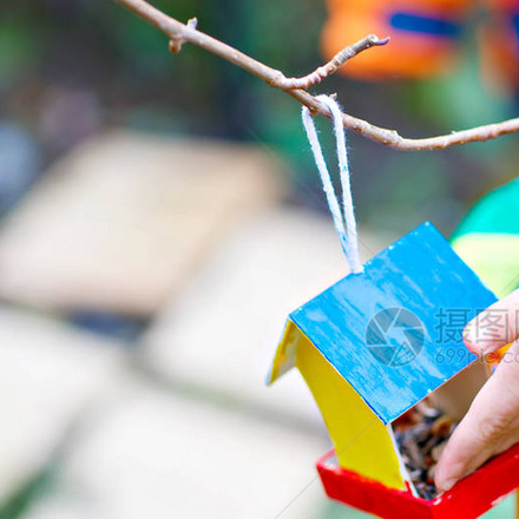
The white hanging string lies at roughly 61.0 cm from the camera.
The span of the white hanging string along its longest direction is 7.6 cm.
The camera is separated from the bird house at 401,386 by 64.1 cm.
